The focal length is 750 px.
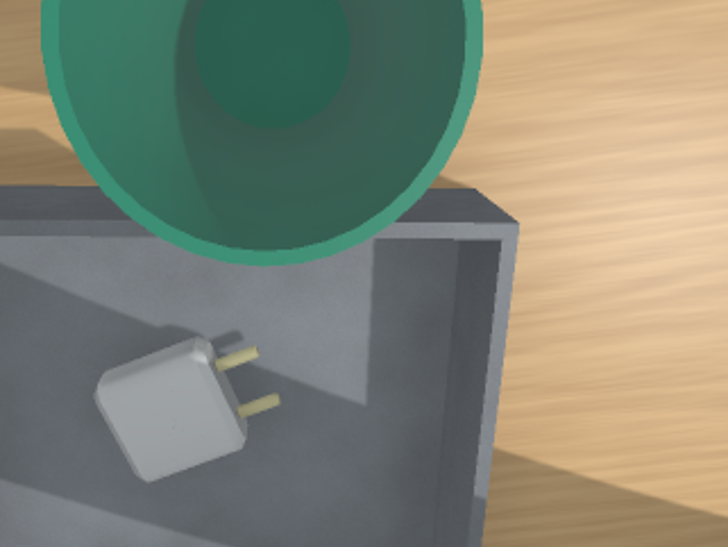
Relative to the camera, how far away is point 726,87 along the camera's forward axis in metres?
0.255

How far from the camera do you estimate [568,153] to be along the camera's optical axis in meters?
0.255

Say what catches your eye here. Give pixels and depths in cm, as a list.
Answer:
- cup (261, 28): 23.1 cm
- charger (178, 407): 24.2 cm

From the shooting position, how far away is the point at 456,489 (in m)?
0.252

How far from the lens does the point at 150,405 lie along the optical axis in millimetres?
240

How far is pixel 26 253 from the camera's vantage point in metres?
0.242

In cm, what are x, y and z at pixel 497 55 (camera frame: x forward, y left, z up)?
(24.4, -4.0, 6.6)

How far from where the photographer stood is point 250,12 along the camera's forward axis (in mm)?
229

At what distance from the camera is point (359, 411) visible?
0.890ft

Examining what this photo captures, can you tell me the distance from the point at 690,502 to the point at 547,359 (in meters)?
0.088

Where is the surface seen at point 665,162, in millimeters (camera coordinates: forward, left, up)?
(260, -97, 35)

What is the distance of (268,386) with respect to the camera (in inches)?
10.43
